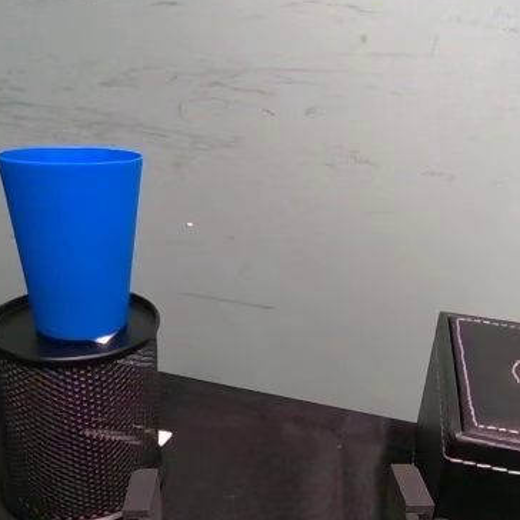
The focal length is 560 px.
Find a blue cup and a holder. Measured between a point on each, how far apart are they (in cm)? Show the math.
Blue cup: at (73, 260), depth ≈ 23.8 cm
Holder: at (75, 410), depth ≈ 24.9 cm
Offset in the image plane ≈ 6.6 cm
Depth offset = 24.9 − 23.8 = 1.1 cm
Distance = √(offset in the image plane² + depth offset²) = √(6.6² + 1.1²) = 6.7 cm
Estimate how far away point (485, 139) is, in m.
0.538
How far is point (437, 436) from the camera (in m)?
0.235
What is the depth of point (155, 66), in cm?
61.7
